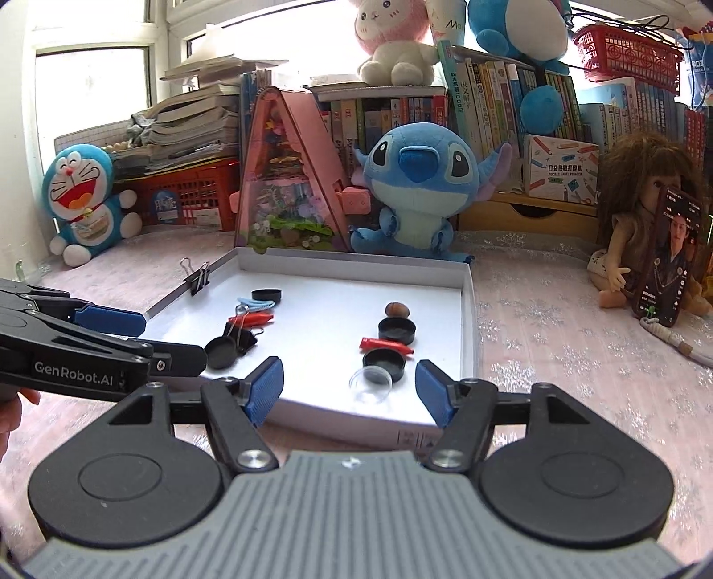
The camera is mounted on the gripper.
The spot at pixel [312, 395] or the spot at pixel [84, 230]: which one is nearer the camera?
spot at pixel [312, 395]

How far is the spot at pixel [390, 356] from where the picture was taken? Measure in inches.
10.3

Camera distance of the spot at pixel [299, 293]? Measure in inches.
14.8

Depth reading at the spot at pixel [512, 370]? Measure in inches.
9.8

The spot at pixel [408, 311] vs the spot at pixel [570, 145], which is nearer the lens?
spot at pixel [408, 311]

